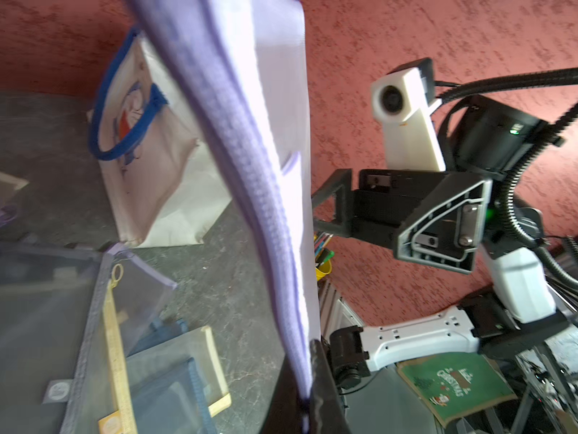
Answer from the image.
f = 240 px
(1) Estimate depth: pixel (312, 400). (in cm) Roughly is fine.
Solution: ~7 centimetres
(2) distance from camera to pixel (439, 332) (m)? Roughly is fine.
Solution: ~0.41 metres
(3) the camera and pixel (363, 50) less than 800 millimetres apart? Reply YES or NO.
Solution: YES
